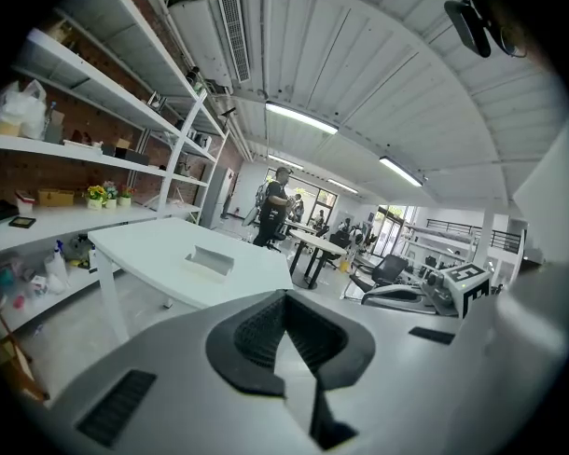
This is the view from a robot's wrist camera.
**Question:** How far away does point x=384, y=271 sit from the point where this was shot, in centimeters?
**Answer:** 180 centimeters

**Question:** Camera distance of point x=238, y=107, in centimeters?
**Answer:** 237 centimeters

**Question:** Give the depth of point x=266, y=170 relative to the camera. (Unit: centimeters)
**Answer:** 480 centimeters

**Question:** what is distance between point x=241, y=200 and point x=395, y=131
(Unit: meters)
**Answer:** 4.72 meters

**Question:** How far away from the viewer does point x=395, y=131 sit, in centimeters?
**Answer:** 164 centimeters

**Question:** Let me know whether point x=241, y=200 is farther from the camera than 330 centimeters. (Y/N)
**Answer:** Y

